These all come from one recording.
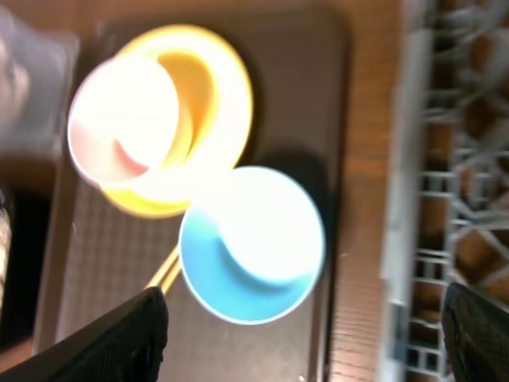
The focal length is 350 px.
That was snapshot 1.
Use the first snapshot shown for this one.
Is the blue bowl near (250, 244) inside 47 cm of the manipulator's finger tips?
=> Yes
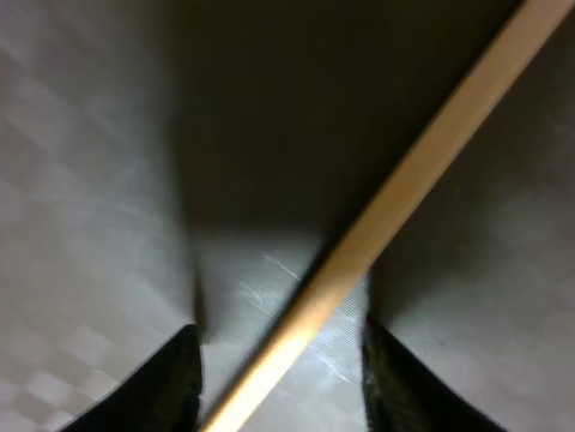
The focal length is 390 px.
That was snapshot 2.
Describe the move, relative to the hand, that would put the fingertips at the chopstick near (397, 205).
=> 2.5 cm to the right, 4.0 cm up and 0.0 cm forward, relative to the hand.
